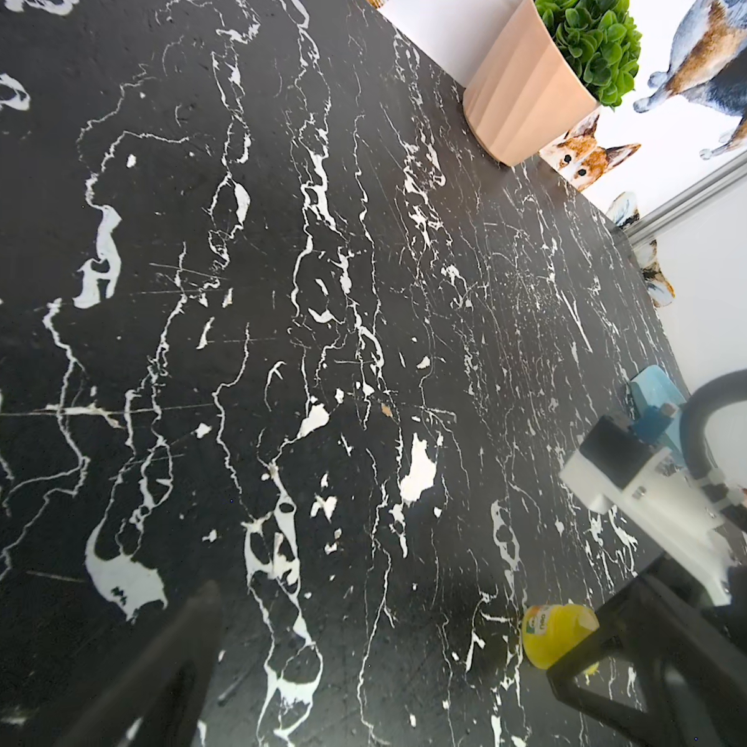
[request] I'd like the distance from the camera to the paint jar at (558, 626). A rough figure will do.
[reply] about 243 mm
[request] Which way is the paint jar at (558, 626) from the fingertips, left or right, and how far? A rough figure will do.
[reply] 77 mm to the right
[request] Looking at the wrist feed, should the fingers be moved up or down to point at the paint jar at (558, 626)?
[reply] down
